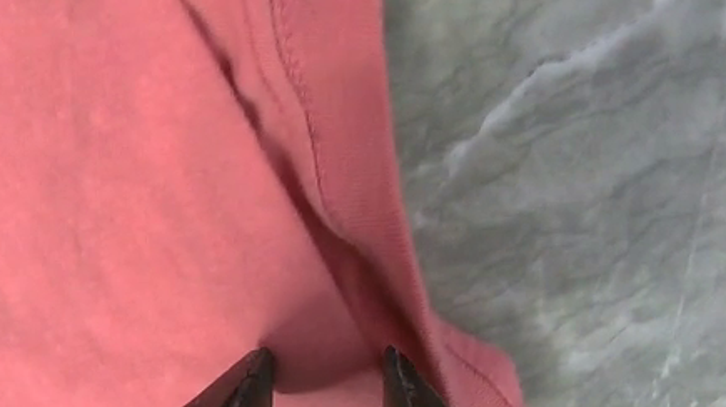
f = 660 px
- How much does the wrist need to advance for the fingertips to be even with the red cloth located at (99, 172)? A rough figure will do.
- 1 inch
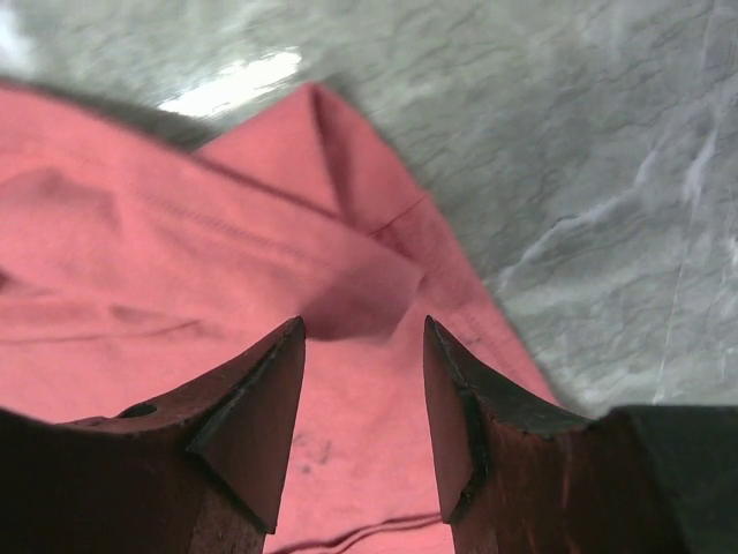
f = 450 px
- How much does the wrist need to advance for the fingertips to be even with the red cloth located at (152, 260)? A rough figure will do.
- 1 inch
